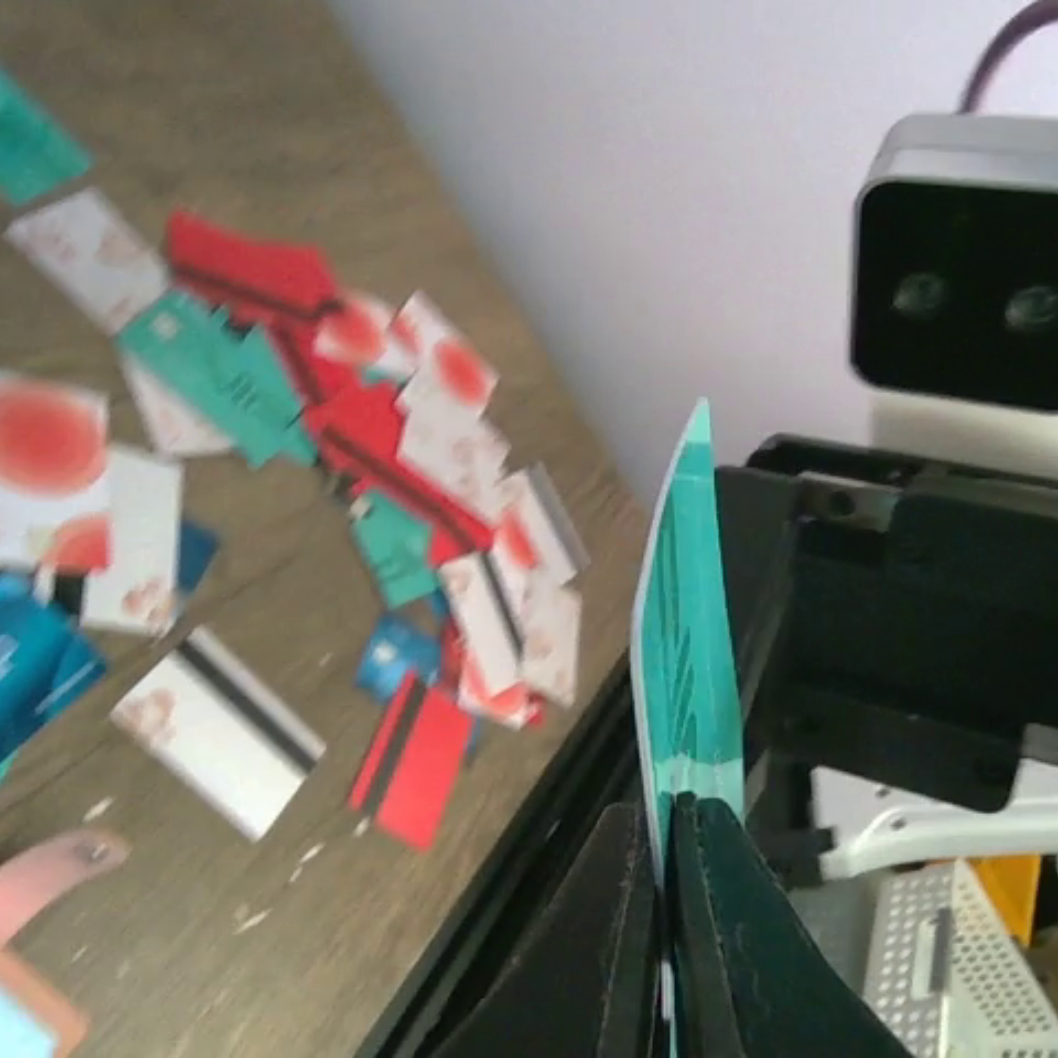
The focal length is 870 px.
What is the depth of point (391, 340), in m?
0.571
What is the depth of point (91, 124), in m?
0.448
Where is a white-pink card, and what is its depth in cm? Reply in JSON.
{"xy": [31, 439], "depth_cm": 36.7}
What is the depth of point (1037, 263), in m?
0.123
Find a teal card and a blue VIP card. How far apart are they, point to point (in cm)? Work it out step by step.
Teal card: at (391, 538), depth ~ 51.0 cm
Blue VIP card: at (18, 662), depth ~ 33.1 cm
Gap across the image ~ 10.2 cm
Depth gap = 51.0 - 33.1 = 17.9 cm
Distance = sqrt(gap across the image**2 + depth gap**2) = sqrt(10.2**2 + 17.9**2) = 20.6 cm
